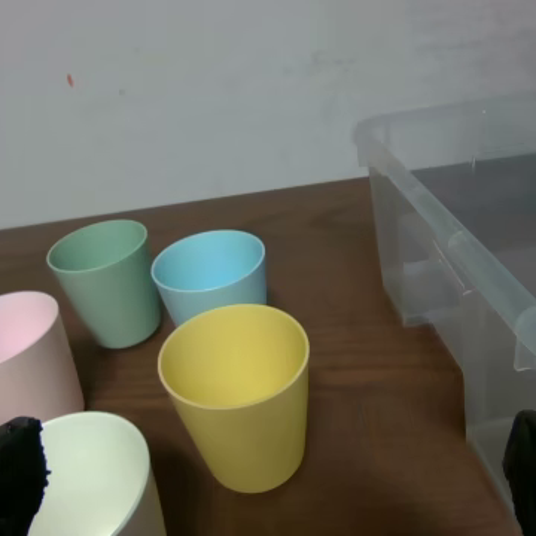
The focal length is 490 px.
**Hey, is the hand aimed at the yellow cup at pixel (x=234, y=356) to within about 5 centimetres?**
no

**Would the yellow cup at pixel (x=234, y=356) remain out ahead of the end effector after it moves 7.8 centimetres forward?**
yes

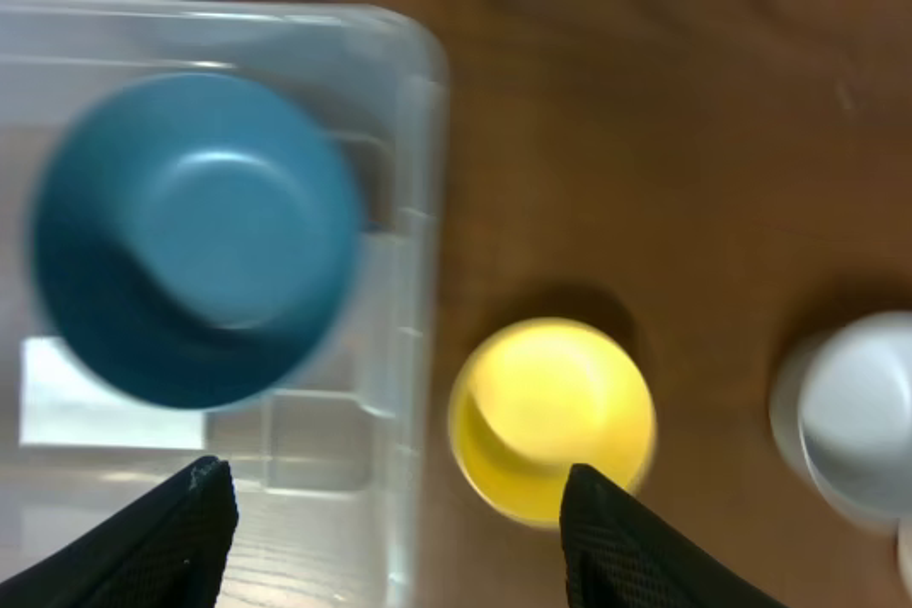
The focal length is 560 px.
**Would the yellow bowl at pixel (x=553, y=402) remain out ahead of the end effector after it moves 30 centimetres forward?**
no

